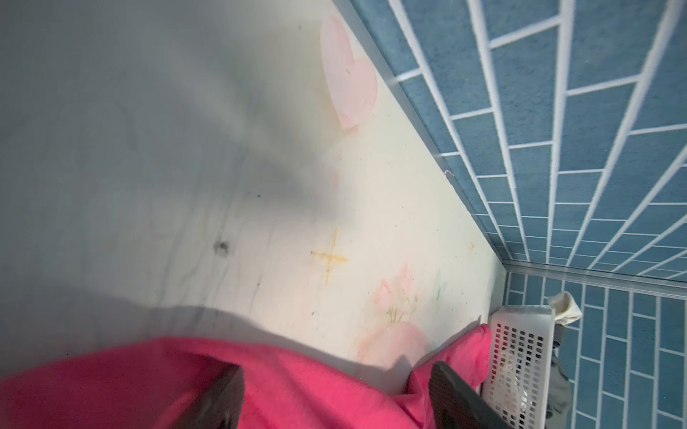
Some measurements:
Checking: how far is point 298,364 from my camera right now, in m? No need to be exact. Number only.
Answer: 0.12
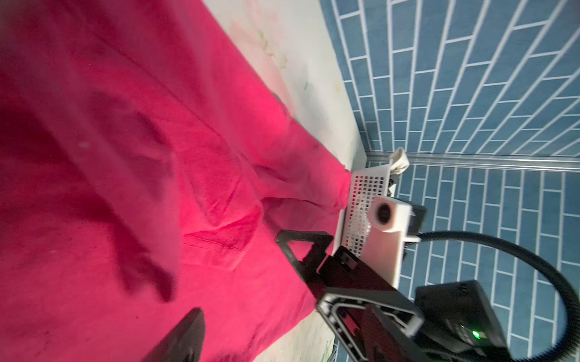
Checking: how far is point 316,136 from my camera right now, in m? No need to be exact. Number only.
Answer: 0.37
